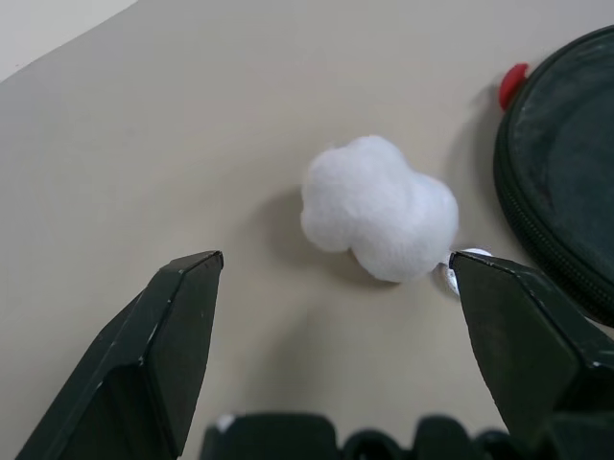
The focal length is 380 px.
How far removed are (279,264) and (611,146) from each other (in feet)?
0.501

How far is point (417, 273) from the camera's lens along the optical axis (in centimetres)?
13.4

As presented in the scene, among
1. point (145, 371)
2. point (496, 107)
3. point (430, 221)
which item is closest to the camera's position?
point (145, 371)

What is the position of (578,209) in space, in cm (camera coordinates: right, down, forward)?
(10.9, -0.9, 15.0)

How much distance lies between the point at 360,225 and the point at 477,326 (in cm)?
5.2

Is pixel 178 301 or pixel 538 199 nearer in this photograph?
pixel 178 301

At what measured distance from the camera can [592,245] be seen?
143 millimetres

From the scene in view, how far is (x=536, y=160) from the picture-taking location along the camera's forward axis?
0.531 feet

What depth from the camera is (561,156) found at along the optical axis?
163mm

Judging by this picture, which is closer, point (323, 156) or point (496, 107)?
point (323, 156)

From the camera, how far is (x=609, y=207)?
0.491ft

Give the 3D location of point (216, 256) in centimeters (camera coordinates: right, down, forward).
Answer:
(-2.4, 0.7, 10.0)

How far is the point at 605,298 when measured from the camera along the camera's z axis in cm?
13.4

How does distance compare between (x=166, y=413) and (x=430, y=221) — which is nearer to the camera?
(x=166, y=413)

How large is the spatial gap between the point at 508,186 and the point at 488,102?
57 mm

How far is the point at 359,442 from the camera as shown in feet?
0.198

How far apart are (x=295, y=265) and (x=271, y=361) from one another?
3.8 centimetres

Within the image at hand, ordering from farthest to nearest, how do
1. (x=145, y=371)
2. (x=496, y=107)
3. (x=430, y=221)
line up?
(x=496, y=107)
(x=430, y=221)
(x=145, y=371)

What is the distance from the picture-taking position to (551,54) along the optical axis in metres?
0.200

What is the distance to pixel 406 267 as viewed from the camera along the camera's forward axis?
0.432 ft

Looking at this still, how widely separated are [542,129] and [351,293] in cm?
11.6

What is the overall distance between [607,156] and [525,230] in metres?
0.054

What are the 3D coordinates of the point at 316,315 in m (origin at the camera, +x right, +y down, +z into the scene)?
(0.003, 0.031, 0.138)
